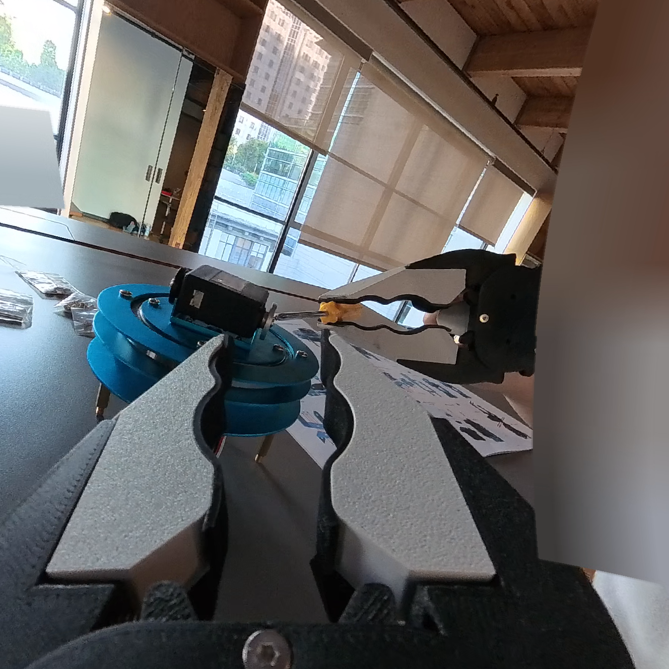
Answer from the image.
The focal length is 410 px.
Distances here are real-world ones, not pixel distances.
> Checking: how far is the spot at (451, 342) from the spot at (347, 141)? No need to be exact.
Just about 173 in.
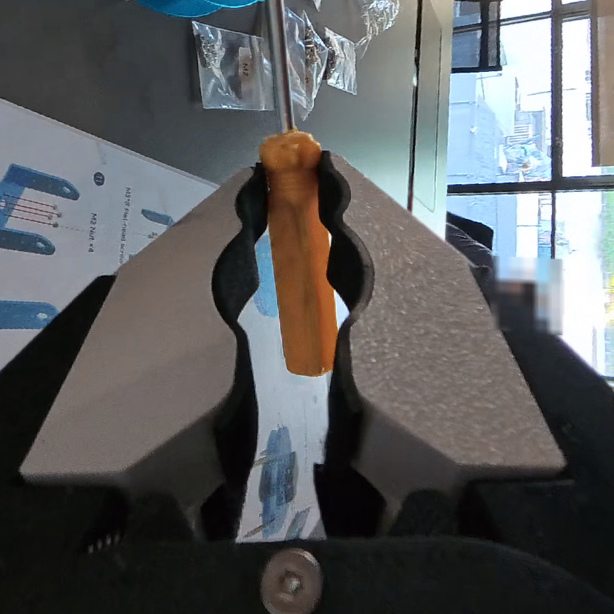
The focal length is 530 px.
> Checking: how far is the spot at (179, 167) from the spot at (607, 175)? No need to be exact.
Just about 144 in.
